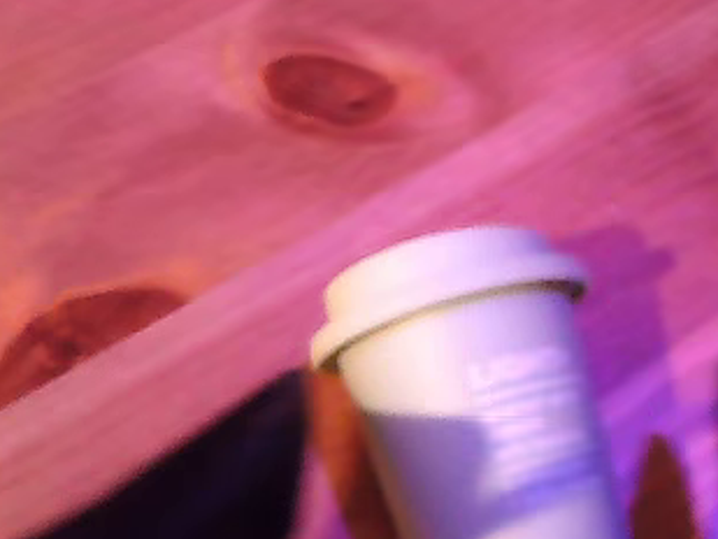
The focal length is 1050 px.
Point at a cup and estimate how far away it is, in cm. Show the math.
Pixel: (449, 340)
Opposite edges: (378, 476), (588, 381)
Span in pixels = sqrt((588 - 378)^2 + (476 - 381)^2) = 230 px
Real span: about 2.6 cm
Distance from the camera = focal length * real span / span in pixels = 1050 * 2.6 / 230 = 11.9 cm
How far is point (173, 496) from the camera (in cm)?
9.8
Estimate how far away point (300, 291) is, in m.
0.153
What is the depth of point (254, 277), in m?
0.153
